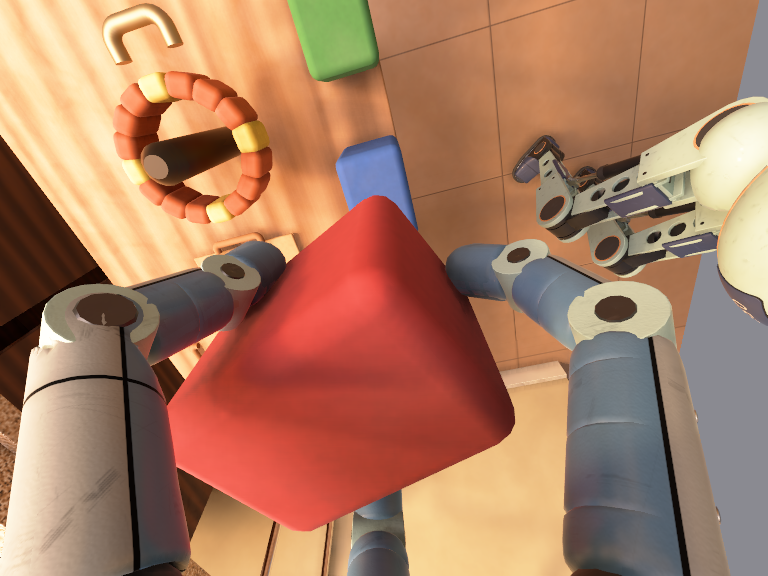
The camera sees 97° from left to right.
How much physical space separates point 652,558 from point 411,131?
117.6cm

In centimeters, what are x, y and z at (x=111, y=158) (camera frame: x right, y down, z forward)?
(-29.3, -13.9, 36.8)

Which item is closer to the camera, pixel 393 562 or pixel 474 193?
pixel 393 562

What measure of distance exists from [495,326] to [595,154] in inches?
28.83

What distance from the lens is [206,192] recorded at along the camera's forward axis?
38.7 cm

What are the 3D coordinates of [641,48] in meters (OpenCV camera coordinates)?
(0.742, -0.690, 0.985)

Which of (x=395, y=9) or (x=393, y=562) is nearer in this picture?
(x=393, y=562)

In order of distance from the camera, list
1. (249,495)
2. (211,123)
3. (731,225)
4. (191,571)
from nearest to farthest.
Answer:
(249,495)
(211,123)
(731,225)
(191,571)

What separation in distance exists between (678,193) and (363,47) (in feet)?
2.193

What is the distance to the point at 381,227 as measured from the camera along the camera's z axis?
0.087 meters

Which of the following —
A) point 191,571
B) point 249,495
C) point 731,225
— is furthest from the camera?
point 191,571

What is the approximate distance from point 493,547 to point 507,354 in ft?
2.433

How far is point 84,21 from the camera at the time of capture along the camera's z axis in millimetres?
310

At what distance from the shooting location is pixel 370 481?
88mm

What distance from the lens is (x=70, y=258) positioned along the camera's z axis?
793 millimetres

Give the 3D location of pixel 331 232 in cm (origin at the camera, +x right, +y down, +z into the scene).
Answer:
(-1.7, -1.8, 11.1)

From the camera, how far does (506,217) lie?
1.233 m

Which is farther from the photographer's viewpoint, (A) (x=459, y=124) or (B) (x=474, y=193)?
(B) (x=474, y=193)

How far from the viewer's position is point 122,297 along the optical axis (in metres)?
0.069

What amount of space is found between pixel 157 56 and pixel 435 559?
1.350 metres

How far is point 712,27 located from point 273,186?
1348 mm

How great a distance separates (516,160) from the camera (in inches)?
44.69

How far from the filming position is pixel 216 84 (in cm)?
26.5
